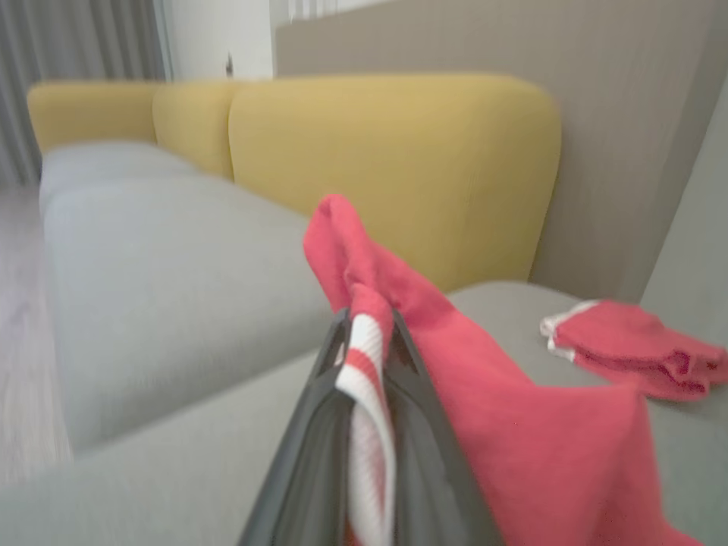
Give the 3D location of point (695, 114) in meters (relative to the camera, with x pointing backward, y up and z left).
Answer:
(-0.646, 0.286, -0.593)

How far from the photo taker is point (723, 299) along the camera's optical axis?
2.422 ft

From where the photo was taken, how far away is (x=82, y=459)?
0.292 metres

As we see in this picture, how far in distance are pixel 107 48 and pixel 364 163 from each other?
2.998 m

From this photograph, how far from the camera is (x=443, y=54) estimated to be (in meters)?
0.965

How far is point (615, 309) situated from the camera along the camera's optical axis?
1.487 feet

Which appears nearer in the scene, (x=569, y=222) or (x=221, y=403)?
(x=221, y=403)

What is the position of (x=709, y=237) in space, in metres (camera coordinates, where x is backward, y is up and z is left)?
(-0.742, 0.074, -0.716)

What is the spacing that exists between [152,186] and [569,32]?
1.127 meters

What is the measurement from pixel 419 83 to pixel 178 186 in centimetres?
78.6

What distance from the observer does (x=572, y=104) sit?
0.758 meters

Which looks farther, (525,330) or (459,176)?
(459,176)

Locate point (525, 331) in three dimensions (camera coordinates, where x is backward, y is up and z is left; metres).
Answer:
(-0.461, -0.073, -0.204)

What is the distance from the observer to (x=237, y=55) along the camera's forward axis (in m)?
1.867

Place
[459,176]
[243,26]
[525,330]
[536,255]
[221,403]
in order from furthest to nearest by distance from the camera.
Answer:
[243,26] → [536,255] → [459,176] → [525,330] → [221,403]

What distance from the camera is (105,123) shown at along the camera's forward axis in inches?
83.69

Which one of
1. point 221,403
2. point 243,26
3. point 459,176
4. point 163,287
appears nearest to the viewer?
point 221,403

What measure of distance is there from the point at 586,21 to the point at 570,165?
0.267m

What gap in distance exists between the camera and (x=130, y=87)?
7.092 ft

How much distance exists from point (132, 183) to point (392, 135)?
2.841 ft

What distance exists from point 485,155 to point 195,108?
1423 millimetres

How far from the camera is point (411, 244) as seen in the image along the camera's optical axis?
758 millimetres

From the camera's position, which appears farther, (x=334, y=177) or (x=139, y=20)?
(x=139, y=20)
